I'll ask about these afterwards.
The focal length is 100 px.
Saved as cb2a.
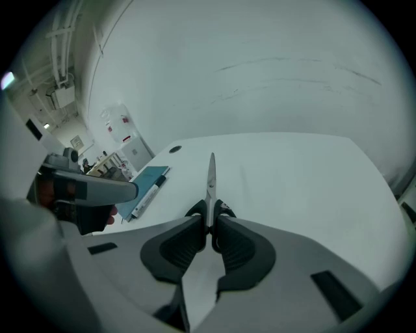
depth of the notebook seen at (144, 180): 309 mm
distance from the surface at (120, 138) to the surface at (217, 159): 1281 mm
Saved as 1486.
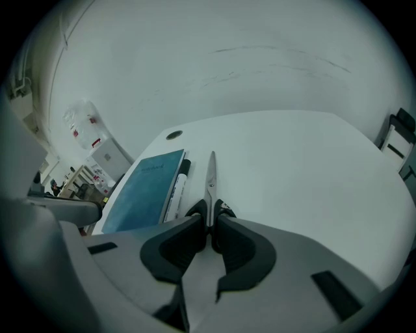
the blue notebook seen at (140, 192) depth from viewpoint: 166 mm
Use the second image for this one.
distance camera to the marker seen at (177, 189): 147 mm
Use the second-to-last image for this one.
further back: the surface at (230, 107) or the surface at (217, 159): The surface at (230, 107)
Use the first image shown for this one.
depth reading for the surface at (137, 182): 312 mm
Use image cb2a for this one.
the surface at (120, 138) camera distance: 912 mm
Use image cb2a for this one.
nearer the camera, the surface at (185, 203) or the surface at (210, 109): The surface at (185, 203)
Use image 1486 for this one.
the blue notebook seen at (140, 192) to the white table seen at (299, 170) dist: 293 mm
